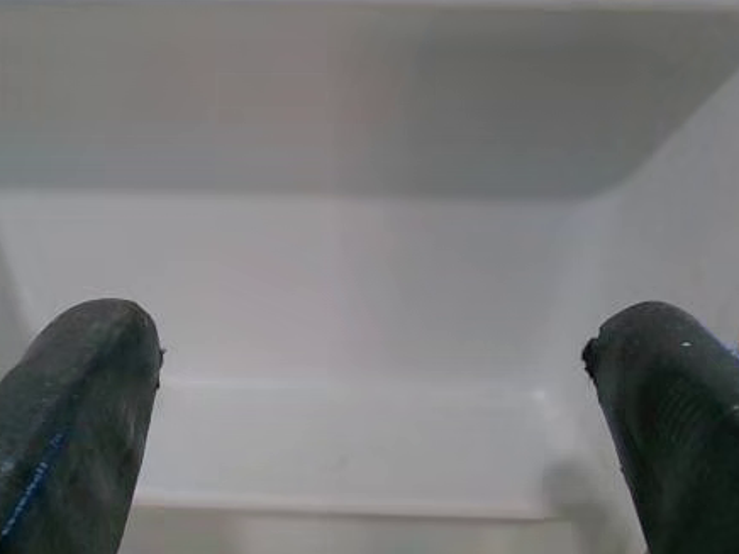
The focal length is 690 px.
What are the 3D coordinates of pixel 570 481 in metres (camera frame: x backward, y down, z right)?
(-0.281, 0.084, 0.082)

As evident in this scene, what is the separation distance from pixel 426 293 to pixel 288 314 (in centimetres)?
6.0

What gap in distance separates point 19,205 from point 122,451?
223 mm

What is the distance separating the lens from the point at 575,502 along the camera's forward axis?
0.276m

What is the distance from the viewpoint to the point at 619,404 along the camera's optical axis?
9.6 centimetres

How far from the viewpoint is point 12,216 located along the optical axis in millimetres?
272

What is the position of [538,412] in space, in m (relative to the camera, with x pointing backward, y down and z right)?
(-0.303, 0.060, 0.074)

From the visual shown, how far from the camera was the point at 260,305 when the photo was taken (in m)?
0.294

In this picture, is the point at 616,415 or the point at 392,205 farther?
the point at 392,205

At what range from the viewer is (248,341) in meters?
0.305

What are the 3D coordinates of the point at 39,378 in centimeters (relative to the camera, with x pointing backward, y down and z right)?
(-7.1, 1.1, -3.6)

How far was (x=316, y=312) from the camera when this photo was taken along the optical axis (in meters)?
0.296

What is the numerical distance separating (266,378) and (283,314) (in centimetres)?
3.8

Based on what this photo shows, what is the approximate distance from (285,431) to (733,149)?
0.203m

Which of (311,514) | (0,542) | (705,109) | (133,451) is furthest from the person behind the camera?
(311,514)

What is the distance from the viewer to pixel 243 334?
0.995ft

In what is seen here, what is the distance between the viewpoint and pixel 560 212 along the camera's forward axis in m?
0.262

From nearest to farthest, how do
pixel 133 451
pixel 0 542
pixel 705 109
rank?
pixel 0 542, pixel 133 451, pixel 705 109

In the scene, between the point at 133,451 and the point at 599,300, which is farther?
the point at 599,300

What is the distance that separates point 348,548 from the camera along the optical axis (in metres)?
0.401

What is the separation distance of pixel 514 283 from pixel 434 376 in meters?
0.060

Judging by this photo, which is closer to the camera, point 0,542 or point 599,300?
point 0,542

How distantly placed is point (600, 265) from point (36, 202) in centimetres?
22.4
